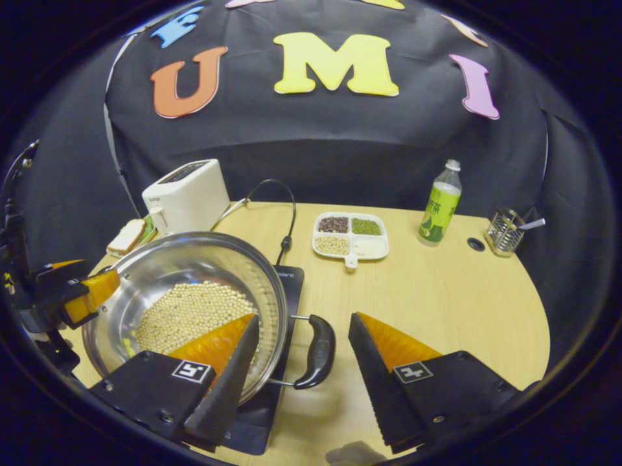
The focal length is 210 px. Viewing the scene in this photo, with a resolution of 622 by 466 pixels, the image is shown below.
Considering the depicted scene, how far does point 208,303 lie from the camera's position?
0.23 m

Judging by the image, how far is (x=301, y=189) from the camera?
0.63 m

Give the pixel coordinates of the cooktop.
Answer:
(252, 424)

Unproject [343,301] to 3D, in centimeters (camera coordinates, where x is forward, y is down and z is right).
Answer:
(31.7, 12.6, 5.3)

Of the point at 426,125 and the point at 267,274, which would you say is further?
the point at 426,125

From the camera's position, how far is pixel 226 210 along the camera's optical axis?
21.83 inches

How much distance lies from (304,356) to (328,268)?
18.6 centimetres

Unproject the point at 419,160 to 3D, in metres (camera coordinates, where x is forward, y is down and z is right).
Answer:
(0.547, -0.256, 0.339)

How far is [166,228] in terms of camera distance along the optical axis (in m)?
0.36

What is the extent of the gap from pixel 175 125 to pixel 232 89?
0.23 m

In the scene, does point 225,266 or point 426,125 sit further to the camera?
point 426,125

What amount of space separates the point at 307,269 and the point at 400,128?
20.30 inches

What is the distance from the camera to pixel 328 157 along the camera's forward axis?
0.57m

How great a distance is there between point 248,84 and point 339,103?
0.867 ft

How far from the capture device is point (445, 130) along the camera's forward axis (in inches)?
18.37

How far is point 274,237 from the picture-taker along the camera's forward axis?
0.45 meters

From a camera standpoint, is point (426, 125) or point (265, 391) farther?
point (426, 125)

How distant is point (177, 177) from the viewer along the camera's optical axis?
0.40 meters
